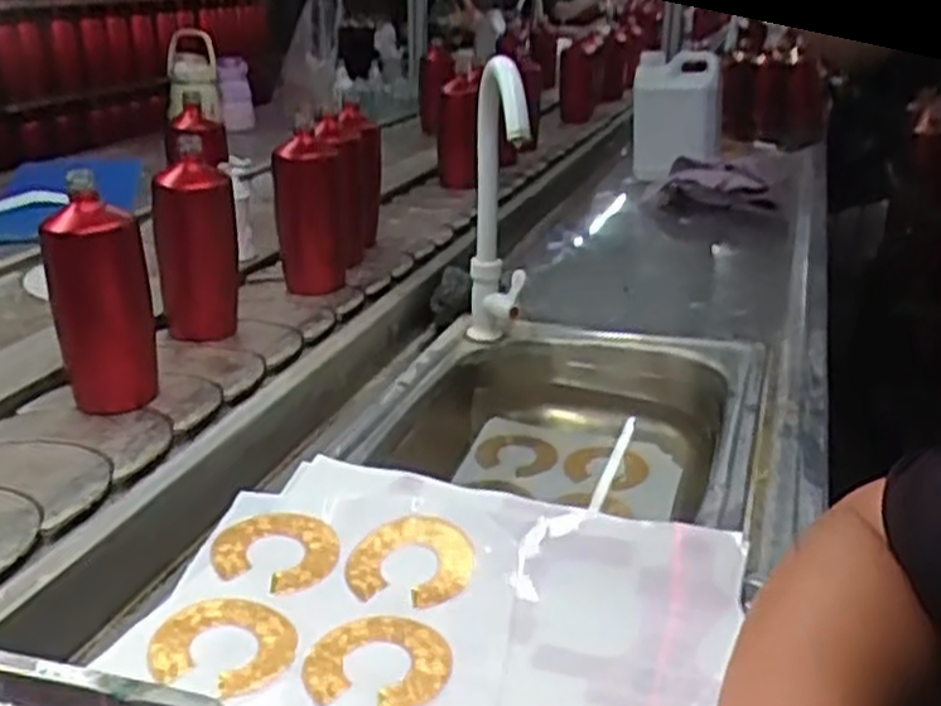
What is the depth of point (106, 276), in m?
0.83
